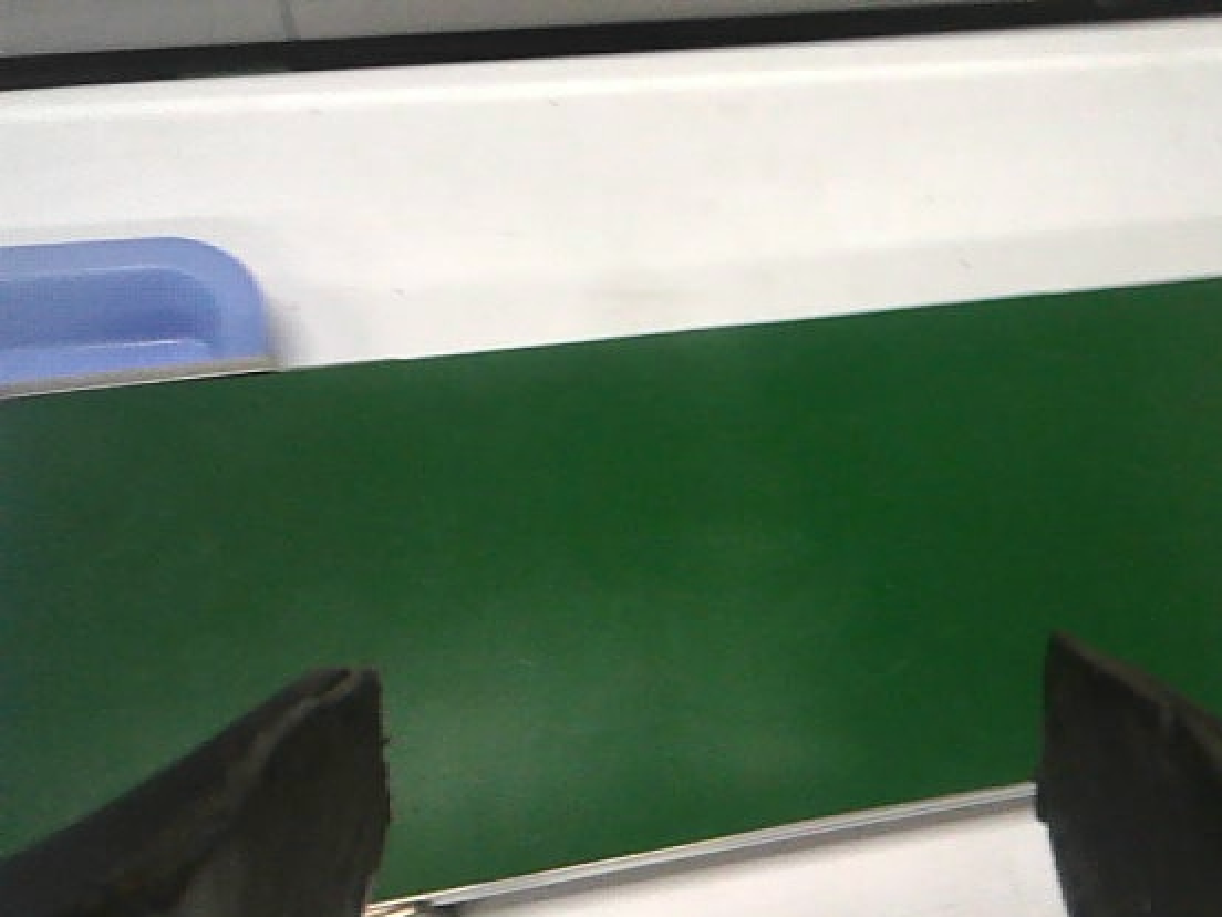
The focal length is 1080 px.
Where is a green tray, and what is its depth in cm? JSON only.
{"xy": [696, 585], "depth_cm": 30.1}
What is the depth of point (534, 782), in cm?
27.5
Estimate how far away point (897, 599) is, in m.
0.304
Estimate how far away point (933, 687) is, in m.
0.294
